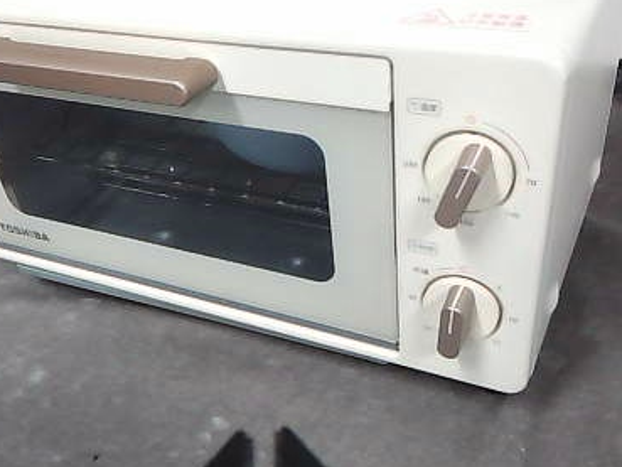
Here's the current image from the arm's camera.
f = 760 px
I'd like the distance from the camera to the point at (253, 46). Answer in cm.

31.7 cm

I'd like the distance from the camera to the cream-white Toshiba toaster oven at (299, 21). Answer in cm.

31.6 cm

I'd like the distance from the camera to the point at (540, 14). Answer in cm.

29.8 cm

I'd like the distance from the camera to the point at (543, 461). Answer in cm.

37.7 cm

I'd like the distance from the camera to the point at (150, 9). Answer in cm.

34.3 cm

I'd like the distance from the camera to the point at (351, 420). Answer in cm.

40.5 cm

